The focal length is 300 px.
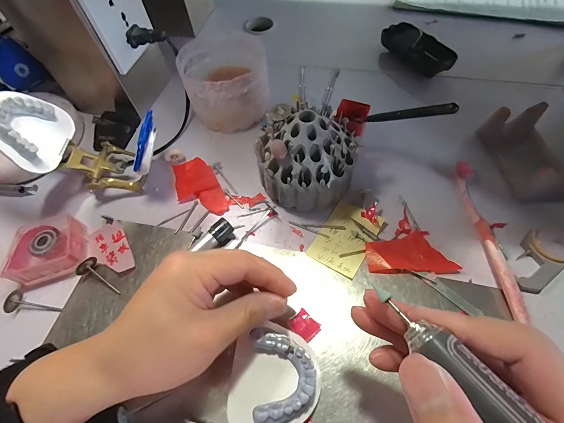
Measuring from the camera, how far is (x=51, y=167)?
0.30m

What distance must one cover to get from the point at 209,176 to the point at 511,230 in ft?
1.06

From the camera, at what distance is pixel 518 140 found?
337 mm

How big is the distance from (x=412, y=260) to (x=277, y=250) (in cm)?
12.9

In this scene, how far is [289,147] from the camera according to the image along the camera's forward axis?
272 millimetres

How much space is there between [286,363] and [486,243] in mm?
217

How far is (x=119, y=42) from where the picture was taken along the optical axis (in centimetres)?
33.2

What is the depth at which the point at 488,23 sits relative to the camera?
1.556 feet

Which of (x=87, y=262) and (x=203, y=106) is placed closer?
(x=87, y=262)

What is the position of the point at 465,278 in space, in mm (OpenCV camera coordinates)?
(169, 61, 273)

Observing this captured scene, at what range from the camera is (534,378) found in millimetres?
114

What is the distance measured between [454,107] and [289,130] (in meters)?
0.13

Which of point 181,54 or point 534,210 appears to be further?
point 181,54

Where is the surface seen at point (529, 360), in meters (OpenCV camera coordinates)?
(0.097, 0.058, 0.115)

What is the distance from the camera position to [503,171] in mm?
325

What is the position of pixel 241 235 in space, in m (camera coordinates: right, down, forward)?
(-0.042, 0.025, 0.308)

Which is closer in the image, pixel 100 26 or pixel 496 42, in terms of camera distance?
pixel 100 26

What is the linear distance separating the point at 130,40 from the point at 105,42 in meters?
0.04

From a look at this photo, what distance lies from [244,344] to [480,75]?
0.52 m

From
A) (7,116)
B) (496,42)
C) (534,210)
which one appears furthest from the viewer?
(496,42)

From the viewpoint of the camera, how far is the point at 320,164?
275 mm

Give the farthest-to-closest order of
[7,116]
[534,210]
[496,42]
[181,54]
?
[496,42] > [181,54] > [534,210] > [7,116]

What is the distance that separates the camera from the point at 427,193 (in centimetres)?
32.3
